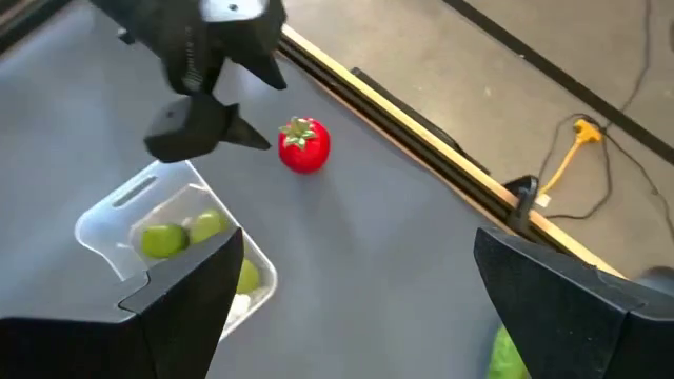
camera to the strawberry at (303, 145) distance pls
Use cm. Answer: Around 41.9 cm.
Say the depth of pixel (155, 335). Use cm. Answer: The depth is 6.3 cm.
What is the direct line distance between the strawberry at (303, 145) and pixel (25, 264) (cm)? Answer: Estimated: 37.8 cm.
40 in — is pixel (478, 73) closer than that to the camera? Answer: no
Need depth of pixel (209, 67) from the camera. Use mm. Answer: Estimated at 265 mm.
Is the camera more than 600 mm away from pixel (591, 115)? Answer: yes
